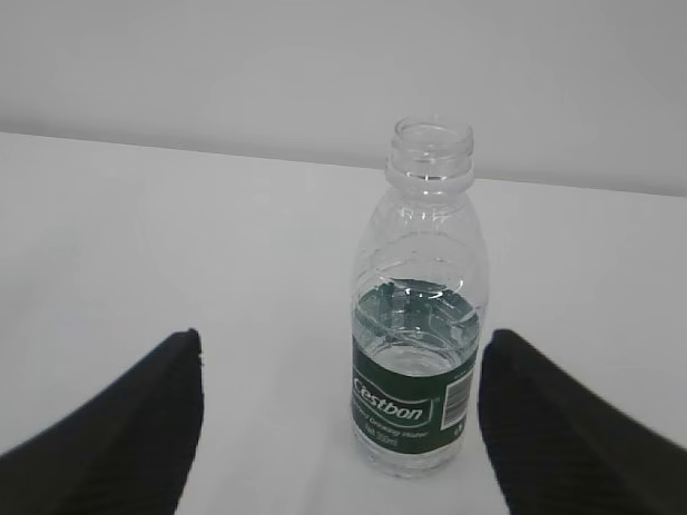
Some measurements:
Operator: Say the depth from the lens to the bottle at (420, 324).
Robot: 21.5 cm.
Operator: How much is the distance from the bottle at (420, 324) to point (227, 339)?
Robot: 17.2 cm.
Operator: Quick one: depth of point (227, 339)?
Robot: 35.0 cm.
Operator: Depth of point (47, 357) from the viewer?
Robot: 34.1 cm.
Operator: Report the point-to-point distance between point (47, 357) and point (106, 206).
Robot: 18.1 cm.
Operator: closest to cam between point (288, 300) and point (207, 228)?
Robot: Point (288, 300).
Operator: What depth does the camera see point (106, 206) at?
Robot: 48.4 cm.
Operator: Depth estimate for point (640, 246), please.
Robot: 42.1 cm.
